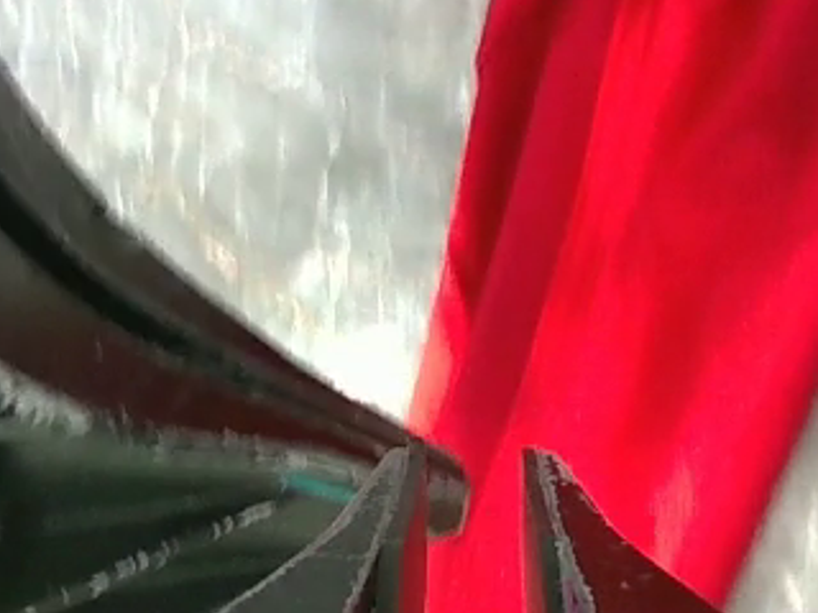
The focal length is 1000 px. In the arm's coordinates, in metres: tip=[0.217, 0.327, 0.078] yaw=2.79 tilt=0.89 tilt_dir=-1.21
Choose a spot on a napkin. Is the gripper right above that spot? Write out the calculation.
Napkin: at (750, 105)
Spot straight below the gripper: (655, 391)
Error right in the image ≈ 0.015 m
Error up in the image ≈ 0.052 m
Image right, in the arm's axes = (cos(yaw), sin(yaw)) = (cos(2.79), sin(2.79)) = (-0.939, 0.344)
Image up, in the arm's axes = (-sin(yaw), cos(yaw)) = (-0.344, -0.939)
Move = error right × image right + error up × image up = 0.015 × (-0.939, 0.344) + 0.052 × (-0.344, -0.939) = (-0.032, -0.044) m
Goal = tip + move = (0.217, 0.327) + (-0.032, -0.044) = (0.185, 0.283) m
Distance to move = √((-0.032)² + (-0.044)²) = 0.054 m
Lined up (within 0.02 m)? 0.054 ≥ 0.02, so no
